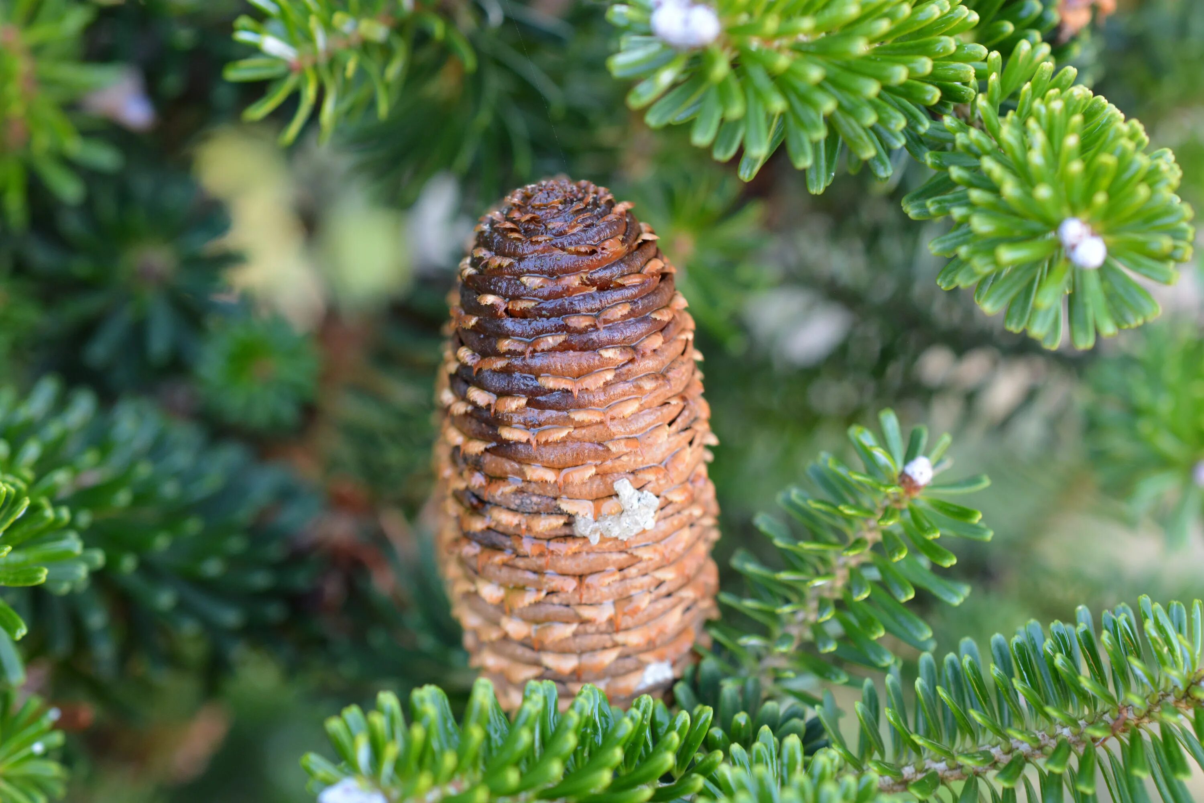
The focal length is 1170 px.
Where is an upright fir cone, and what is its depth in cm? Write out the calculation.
Location: (573, 450)
Edges: (559, 180), (613, 703)
Size in pixels = sqrt((613 - 559)^2 + (703 - 180)^2) = 526 px
Real size ≈ 6.0 cm
Distance from the camera = focal length * real size / size in pixels = 1170 * 6.0 / 526 = 13.3 cm
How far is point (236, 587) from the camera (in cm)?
18.3
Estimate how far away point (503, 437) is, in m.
0.131
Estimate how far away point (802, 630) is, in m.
0.144
